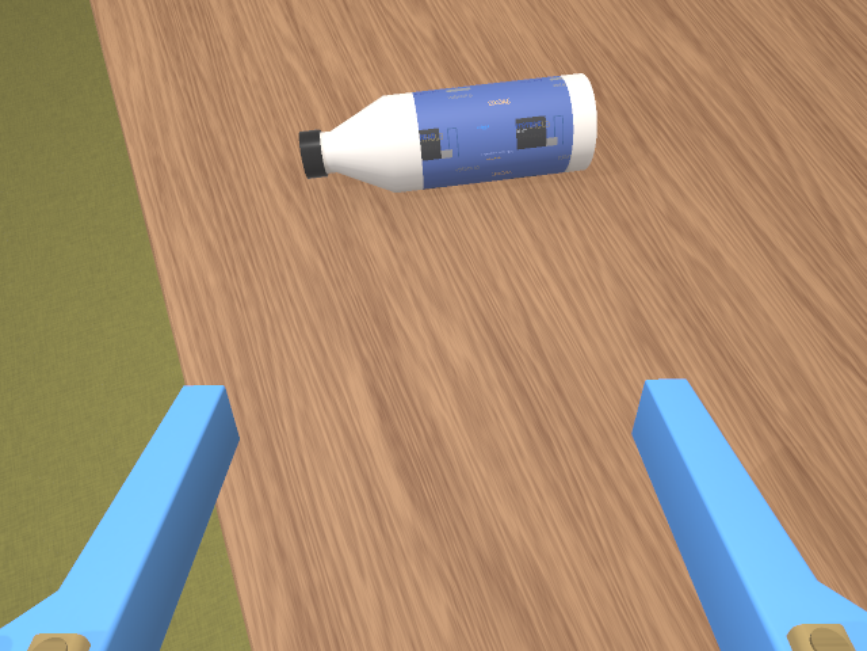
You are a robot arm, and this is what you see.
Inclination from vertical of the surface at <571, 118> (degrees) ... 56°
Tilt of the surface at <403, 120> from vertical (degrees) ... 77°
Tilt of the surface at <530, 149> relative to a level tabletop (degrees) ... 65°
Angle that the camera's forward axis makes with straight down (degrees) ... 23°
